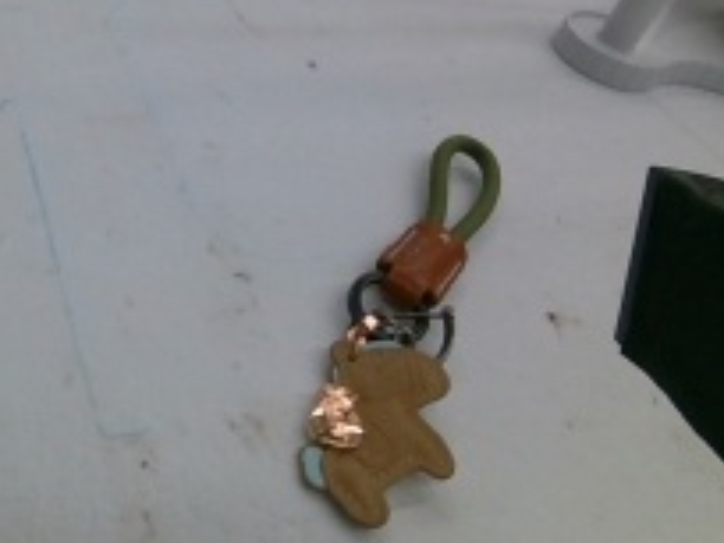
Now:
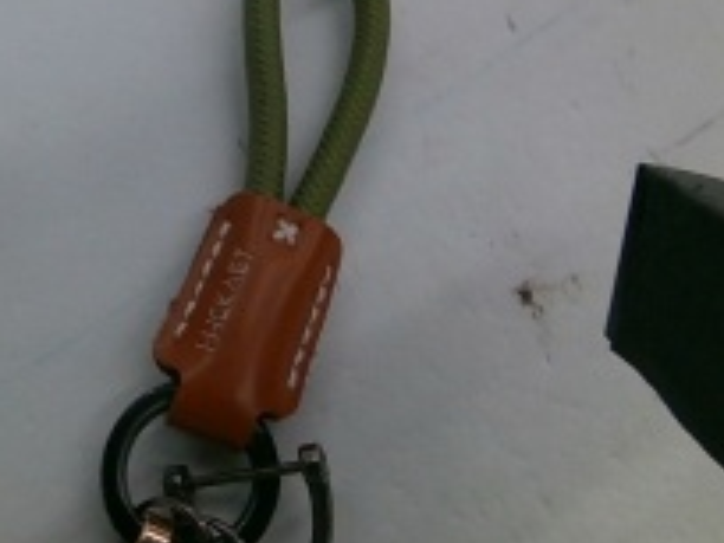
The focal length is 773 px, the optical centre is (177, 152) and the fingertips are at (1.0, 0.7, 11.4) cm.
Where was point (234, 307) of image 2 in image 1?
[419, 252]
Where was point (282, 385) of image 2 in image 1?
[437, 286]
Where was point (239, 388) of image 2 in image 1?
[419, 278]
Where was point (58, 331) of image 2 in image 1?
[327, 250]
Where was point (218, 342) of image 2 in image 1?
[411, 260]
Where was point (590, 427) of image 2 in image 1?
[580, 375]
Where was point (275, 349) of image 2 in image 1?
[435, 272]
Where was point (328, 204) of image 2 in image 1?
[461, 243]
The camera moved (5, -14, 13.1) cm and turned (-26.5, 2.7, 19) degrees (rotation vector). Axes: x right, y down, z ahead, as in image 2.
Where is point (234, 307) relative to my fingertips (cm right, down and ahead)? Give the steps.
Match in image 1: (419, 252)
Lens distortion: small
Corrected for the turn = (419, 252) rotated by (26.5, -2.7, -19) degrees = (354, -195)
Shift in y = -195 − 307 = -502 px
Pixels from centre = -195 − 152 = -347 px
Depth = (focal length × move down − pixels from centre × move ahead) / shift = (773 × (-14) − (-347) × 13.1) / (-502) = (-10822 − (-4545.7)) / (-502) = -6276.3 / (-502) = 12.5 cm
Right of the camera = (x − centre x) × depth / focal length = (234 − 177) × 12.5 / 773 = 0.9 cm
Down from the camera = (y − centre y) × depth / focal length = (307 − 152) × 12.5 / 773 = 2.5 cm
Offset = (right, down, depth) − fingertips = (0.9, 2.5, 12.5) − (1.0, 0.7, 11.4) = (-0.1, 1.8, 1.1) cm
Would the fingertips close on that exact spot? no
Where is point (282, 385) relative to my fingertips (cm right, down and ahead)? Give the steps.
Match in image 1: (437, 286)
Lens distortion: small
Corrected for the turn = (437, 286) rotated by (26.5, -2.7, -19) degrees = (379, -164)
Shift in y = -164 − 385 = -549 px
Pixels from centre = -164 − 152 = -316 px
Depth = (focal length × move down − pixels from centre × move ahead) / shift = (773 × (-14) − (-316) × 13.1) / (-549) = (-10822 − (-4139.6)) / (-549) = -6682.4 / (-549) = 12.2 cm
Right of the camera = (x − centre x) × depth / focal length = (282 − 177) × 12.2 / 773 = 1.7 cm
Down from the camera = (y − centre y) × depth / focal length = (385 − 152) × 12.2 / 773 = 3.7 cm
Offset = (right, down, depth) − fingertips = (1.7, 3.7, 12.2) − (1.0, 0.7, 11.4) = (0.7, 3.0, 0.8) cm
Would the fingertips close on that exact spot? no
